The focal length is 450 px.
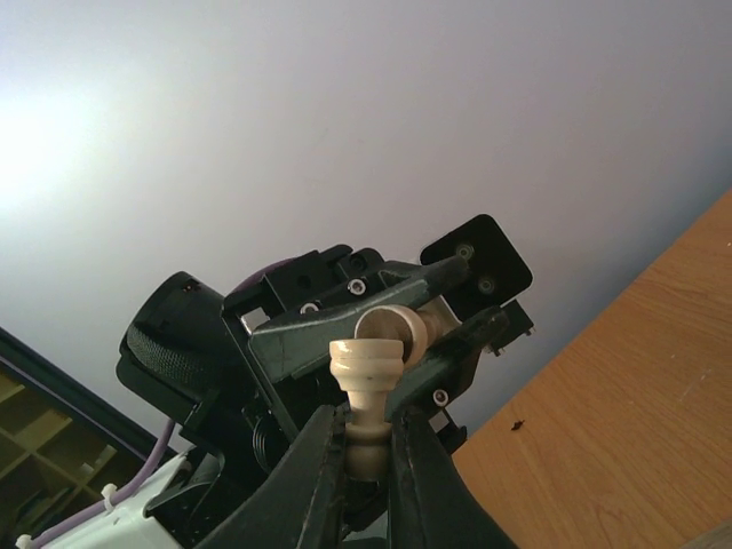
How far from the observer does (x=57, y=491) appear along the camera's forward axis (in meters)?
2.391

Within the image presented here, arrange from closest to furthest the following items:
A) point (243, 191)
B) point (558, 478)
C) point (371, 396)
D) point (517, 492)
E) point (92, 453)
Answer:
point (371, 396), point (558, 478), point (517, 492), point (243, 191), point (92, 453)

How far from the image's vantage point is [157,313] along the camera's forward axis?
230 mm

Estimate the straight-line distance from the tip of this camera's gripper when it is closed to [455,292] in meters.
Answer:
0.118

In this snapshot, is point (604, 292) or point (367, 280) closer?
point (367, 280)

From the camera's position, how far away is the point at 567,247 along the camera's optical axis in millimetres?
565

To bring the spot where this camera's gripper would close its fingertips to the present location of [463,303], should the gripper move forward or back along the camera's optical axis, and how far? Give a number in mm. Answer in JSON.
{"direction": "forward", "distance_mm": 107}

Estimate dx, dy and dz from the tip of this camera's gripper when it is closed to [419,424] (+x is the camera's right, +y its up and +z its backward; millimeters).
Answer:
(8, 6, 16)

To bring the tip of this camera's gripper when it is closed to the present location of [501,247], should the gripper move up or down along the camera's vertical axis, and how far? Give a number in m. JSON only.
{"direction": "up", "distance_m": 0.044}

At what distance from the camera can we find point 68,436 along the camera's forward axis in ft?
8.474

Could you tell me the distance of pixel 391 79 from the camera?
527 millimetres

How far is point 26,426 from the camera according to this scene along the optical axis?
2500mm

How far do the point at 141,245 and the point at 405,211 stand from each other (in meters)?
0.348

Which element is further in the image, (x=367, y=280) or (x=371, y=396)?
(x=367, y=280)

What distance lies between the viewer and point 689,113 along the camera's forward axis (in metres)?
0.524

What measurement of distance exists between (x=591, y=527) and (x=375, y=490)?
0.289 meters

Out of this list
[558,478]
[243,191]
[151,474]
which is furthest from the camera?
[243,191]

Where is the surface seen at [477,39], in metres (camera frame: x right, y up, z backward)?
(0.130, 0.270, -0.514)

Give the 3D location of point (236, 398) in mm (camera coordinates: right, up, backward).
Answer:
(-68, -67, -236)

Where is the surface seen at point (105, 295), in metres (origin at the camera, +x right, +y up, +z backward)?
(-0.355, -0.032, -0.607)

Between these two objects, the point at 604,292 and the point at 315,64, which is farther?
the point at 604,292

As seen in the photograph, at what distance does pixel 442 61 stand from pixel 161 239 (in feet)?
1.360

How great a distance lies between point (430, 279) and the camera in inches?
4.52

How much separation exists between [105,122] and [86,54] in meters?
0.079

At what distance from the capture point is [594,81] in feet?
1.706

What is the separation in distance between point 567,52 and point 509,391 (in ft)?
1.417

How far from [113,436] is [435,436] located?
2.252 ft
